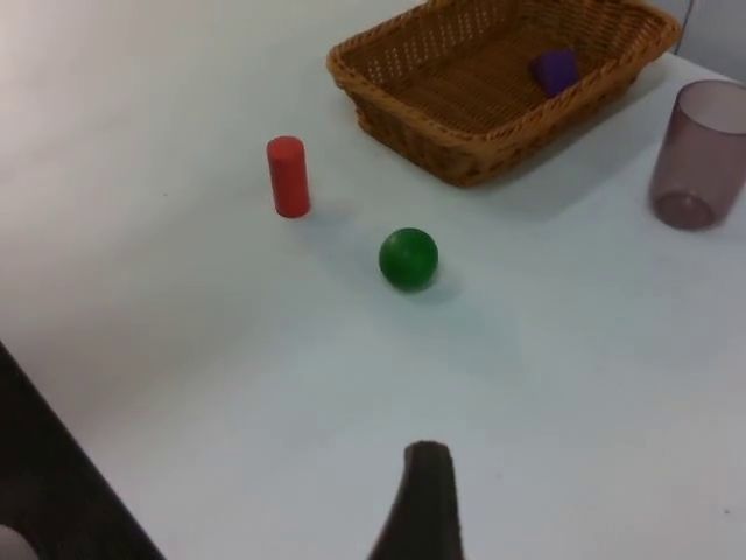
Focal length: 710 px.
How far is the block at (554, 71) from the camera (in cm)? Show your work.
Physical size ≈ 4.0 cm
Opposite edges: (538, 82), (575, 58)
Size in pixels = √((575 - 538)² + (82 - 58)²) = 44 px
Distance = focal length × physical size / size in pixels = 710 × 4.0 / 44 = 64.5 cm
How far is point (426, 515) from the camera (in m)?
0.091
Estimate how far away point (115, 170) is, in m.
0.620
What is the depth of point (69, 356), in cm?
48.8
